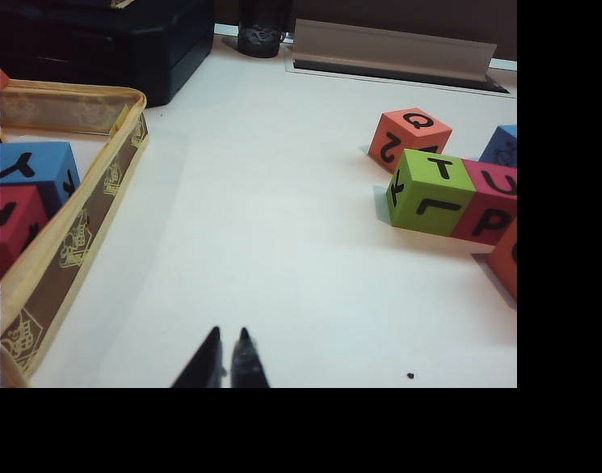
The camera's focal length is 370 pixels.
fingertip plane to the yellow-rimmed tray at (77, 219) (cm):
13
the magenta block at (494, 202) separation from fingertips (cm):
27
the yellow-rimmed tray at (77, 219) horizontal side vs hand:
left
